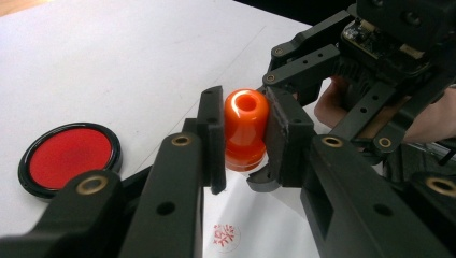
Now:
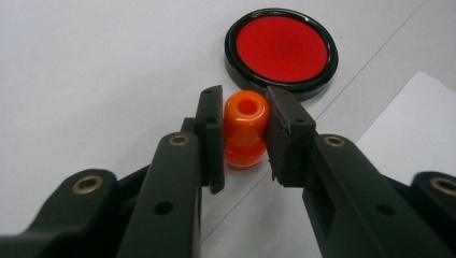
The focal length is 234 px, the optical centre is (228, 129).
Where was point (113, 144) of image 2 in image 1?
out of view
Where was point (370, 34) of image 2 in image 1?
[161, 125]
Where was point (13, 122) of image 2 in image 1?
out of view
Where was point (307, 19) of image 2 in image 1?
[98, 128]
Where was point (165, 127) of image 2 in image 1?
out of view
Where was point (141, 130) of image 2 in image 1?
out of view
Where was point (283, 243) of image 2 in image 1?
out of view
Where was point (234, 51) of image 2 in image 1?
[26, 169]
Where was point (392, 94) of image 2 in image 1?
hidden
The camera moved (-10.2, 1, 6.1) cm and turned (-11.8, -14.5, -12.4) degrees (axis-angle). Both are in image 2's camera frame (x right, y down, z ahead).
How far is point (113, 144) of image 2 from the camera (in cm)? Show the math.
In image 1: out of view, so can't triangulate
Depth ≈ 11.8 cm
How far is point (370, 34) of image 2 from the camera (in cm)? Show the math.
In image 1: (161, 125)
Lens distortion: small
With the camera's turn undone = (161, 125) rotated by (11.8, 14.5, 12.4) degrees = (228, 69)
Parallax in x = 228 - 370 = -142 px
Pixels from centre = 228 - 228 = 0 px
Depth = (focal length · move right - pixels from centre · move ahead) / parallax = (234 · (-10.2) - 0 · 6.1) / (-142) = (-2386.8 - 0) / (-142) = -2386.8 / (-142) = 16.8 cm
